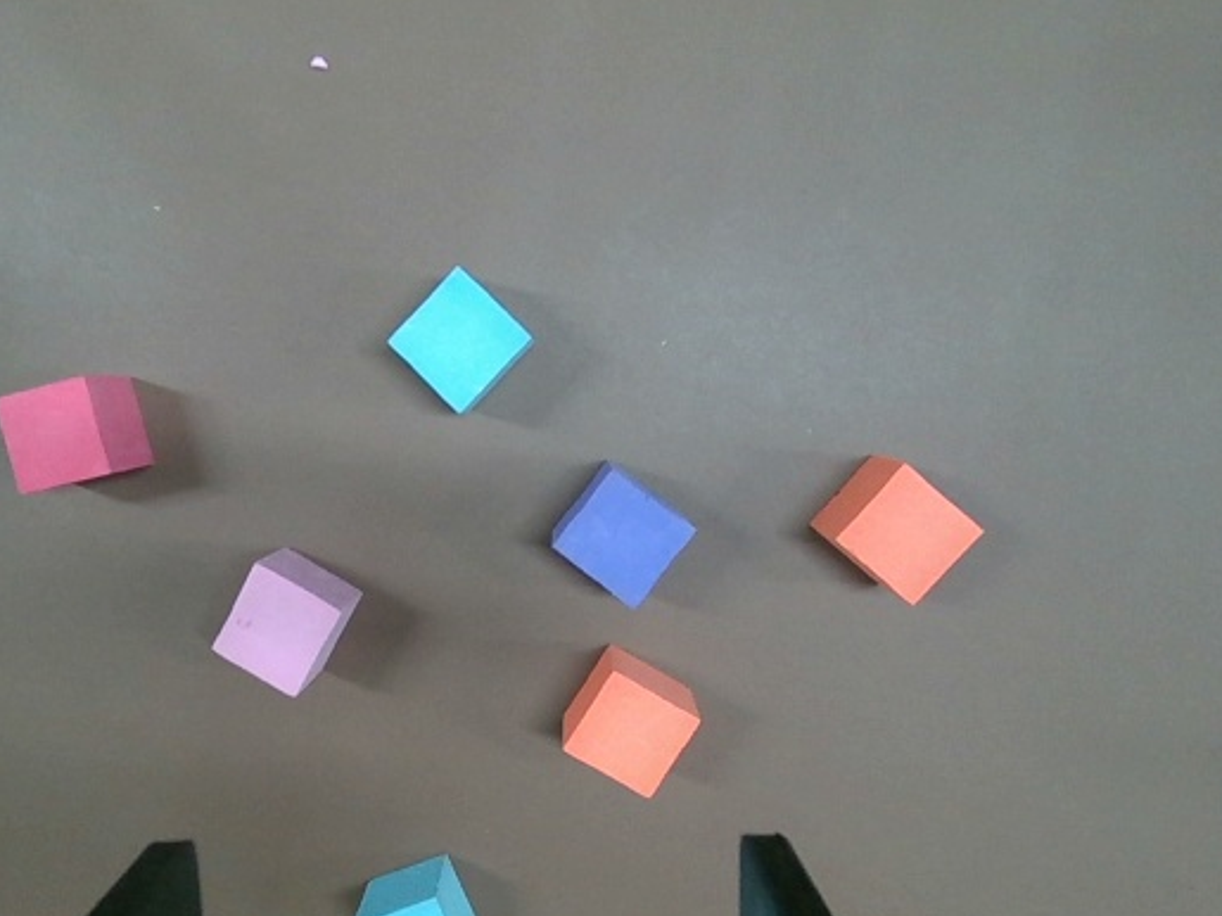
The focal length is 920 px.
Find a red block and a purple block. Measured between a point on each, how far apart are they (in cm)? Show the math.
Red block: pixel (888, 520), depth ≈ 52.1 cm
Purple block: pixel (293, 611), depth ≈ 54.9 cm
Gap across the image ≈ 35.0 cm
Depth gap = 54.9 - 52.1 = 2.8 cm
Distance = √(gap across the image² + depth gap²) = √(35.0² + 2.8²) = 35.1 cm
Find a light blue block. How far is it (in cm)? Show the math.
Location: (461, 342)
Opposite edges: (423, 303), (498, 379)
Apparent size = √((498 - 423)² + (379 - 303)²) = 107 px
Physical size ≈ 6.0 cm
Distance from the camera = focal length · physical size / apparent size = 920 · 6.0 / 107 = 51.6 cm
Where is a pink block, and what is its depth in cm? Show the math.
Location: (77, 428)
Opposite edges: (8, 448), (141, 413)
Apparent size = √((141 - 8)² + (448 - 413)²) = 138 px
Physical size ≈ 7.9 cm
Distance from the camera = focal length · physical size / apparent size = 920 · 7.9 / 138 = 52.7 cm
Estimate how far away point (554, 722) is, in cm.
61.1
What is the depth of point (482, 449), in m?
0.590
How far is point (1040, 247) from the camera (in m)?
0.553
